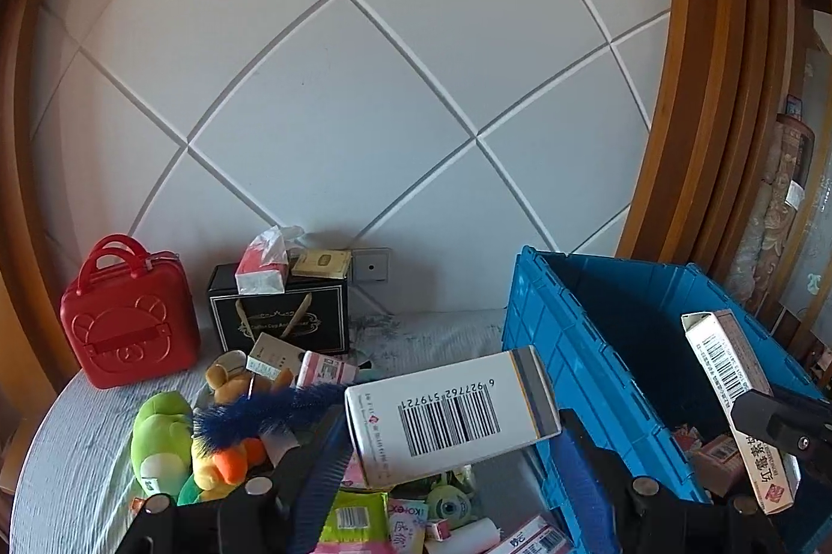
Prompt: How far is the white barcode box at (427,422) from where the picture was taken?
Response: 3.9 in

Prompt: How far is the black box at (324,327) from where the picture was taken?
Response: 27.9 in

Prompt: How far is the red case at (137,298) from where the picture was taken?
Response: 19.5 in

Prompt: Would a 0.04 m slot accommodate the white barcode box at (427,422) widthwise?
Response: yes

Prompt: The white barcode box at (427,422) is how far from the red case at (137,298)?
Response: 27.3 in

